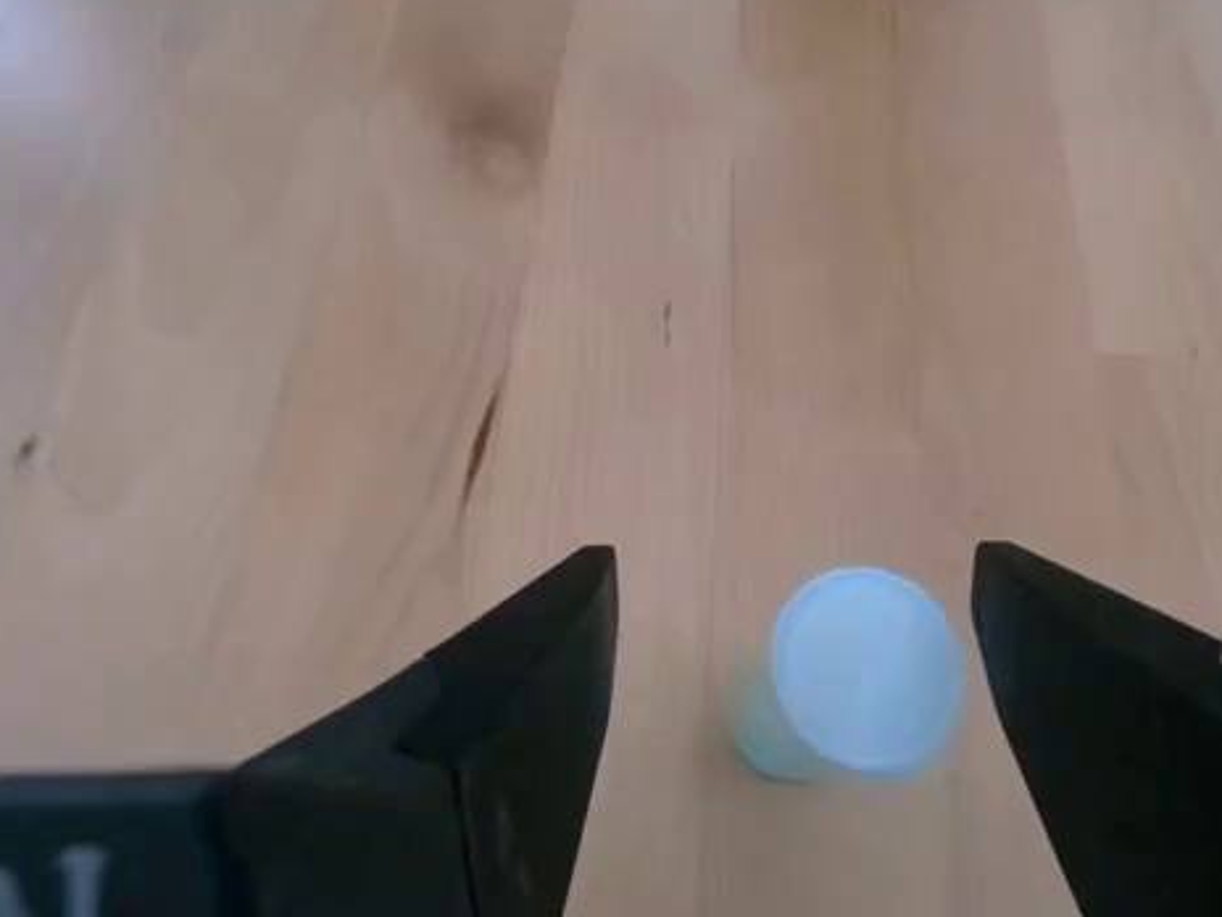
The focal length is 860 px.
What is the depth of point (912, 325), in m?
0.212
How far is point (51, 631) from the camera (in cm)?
16.1
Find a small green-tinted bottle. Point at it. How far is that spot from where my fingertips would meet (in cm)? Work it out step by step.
Where the fingertips would meet: pixel (817, 583), depth ~ 10.9 cm
Small green-tinted bottle: pixel (865, 678), depth ~ 11.4 cm
Ahead = object depth - fingertip depth = 11.4 - 10.9 = 0.5 cm
Right of the fingertips ~ 0.7 cm
Down from the fingertips ~ 1.4 cm
Total distance = sqrt(ahead**2 + right**2 + down**2) = sqrt(0.5**2 + 0.7**2 + 1.4**2) = 1.6 cm
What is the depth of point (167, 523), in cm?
17.2
